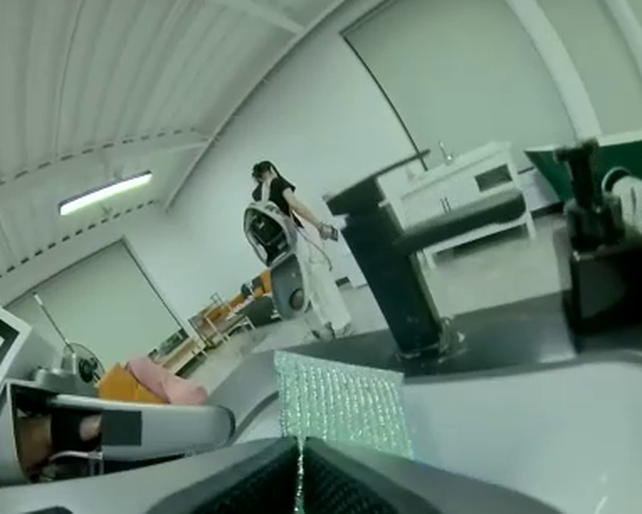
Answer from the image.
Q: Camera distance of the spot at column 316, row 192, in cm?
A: 308.7 centimeters.
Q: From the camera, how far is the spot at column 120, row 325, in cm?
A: 322.0 centimeters.
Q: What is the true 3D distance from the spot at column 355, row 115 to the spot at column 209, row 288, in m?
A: 3.703 meters.
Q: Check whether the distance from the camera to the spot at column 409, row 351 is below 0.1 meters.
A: No.
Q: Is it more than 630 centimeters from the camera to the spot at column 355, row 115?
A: No.
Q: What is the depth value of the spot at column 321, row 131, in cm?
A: 280.8 centimeters.
